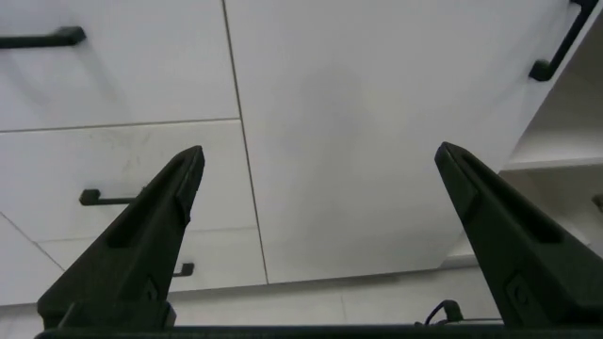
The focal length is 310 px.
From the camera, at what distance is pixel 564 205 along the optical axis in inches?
29.80

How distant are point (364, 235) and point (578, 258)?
507mm

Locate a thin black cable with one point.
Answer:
(441,306)

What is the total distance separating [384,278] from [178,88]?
26.10 inches

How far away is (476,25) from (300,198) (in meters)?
0.313

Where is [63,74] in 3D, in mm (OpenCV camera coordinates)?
(-251, -104, 327)

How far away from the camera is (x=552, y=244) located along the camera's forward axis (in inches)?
3.02

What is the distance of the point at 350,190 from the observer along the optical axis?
48.0cm

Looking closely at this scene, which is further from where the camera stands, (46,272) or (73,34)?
(46,272)

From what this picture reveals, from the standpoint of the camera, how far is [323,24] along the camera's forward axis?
31.1cm

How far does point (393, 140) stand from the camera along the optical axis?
0.421 m

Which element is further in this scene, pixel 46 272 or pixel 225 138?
pixel 46 272

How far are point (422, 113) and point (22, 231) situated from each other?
0.637 meters

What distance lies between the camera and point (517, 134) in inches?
17.04

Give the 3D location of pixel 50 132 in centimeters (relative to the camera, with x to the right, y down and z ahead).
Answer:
(-30.2, -4.8, 37.3)

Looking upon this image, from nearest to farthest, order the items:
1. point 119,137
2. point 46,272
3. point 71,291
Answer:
1. point 71,291
2. point 119,137
3. point 46,272

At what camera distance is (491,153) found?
0.453m

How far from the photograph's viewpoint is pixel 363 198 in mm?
495
